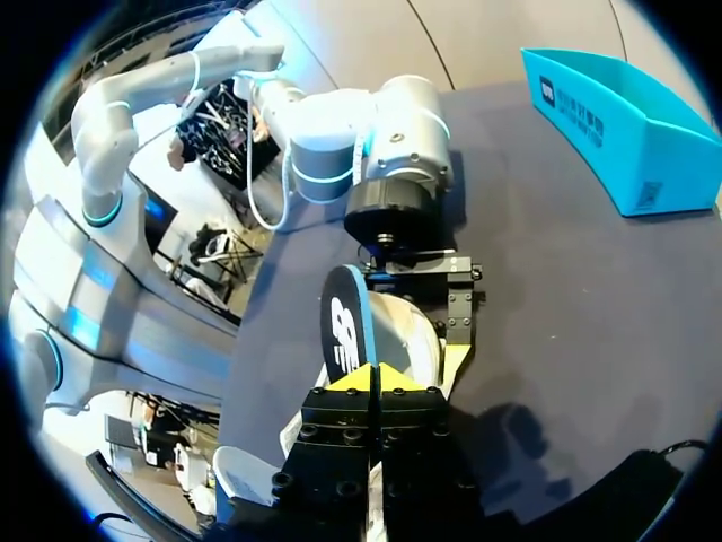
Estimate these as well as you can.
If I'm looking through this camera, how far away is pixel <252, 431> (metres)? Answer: Approximately 0.269 metres.
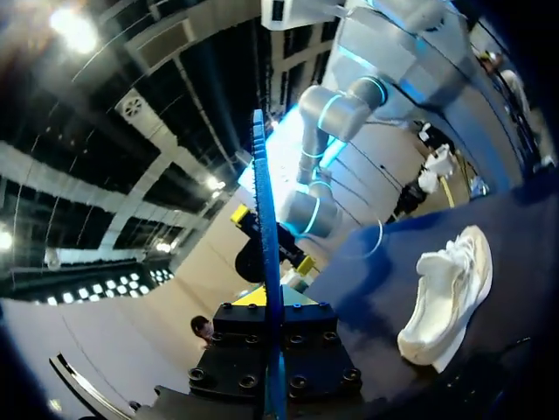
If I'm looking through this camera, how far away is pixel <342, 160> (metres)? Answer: Approximately 2.260 metres.
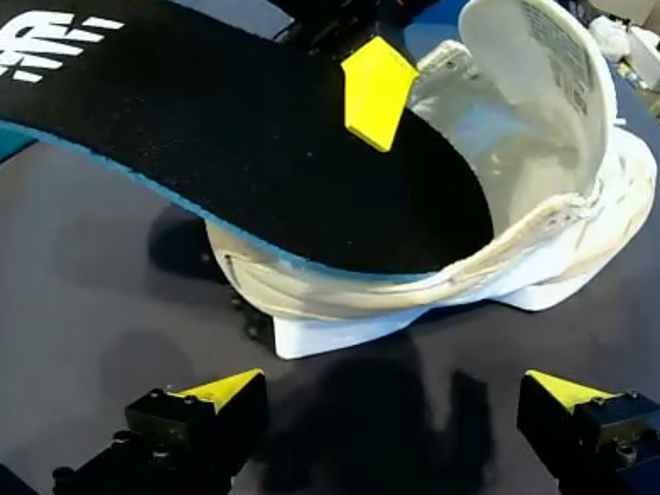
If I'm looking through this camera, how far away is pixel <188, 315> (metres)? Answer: Approximately 0.211 metres.
